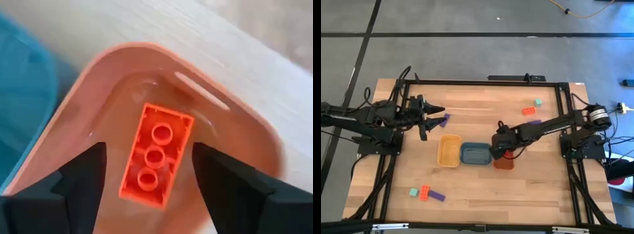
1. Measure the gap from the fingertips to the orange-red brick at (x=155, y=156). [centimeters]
Around 2 centimeters.
